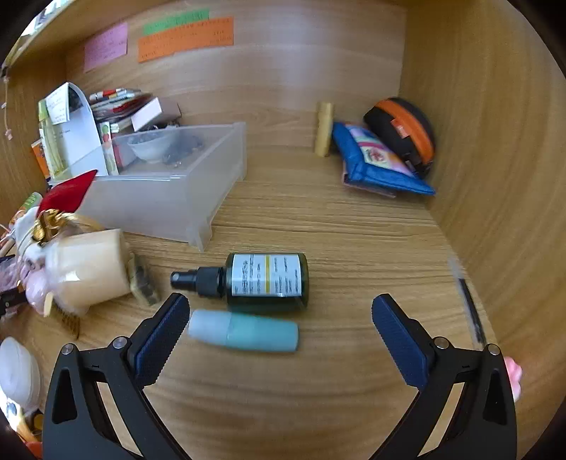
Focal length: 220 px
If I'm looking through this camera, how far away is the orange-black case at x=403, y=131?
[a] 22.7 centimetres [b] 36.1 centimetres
[a] 22.7 centimetres
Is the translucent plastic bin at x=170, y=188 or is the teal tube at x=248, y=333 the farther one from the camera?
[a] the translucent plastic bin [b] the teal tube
[a] the translucent plastic bin
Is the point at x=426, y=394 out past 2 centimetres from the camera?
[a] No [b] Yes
[b] Yes
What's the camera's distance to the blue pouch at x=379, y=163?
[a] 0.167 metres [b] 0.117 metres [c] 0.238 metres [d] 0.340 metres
[c] 0.238 metres
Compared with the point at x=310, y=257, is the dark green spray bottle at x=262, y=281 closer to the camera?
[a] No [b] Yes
[b] Yes
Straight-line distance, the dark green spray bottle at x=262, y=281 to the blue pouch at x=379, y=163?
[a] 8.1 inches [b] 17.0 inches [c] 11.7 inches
[a] 8.1 inches
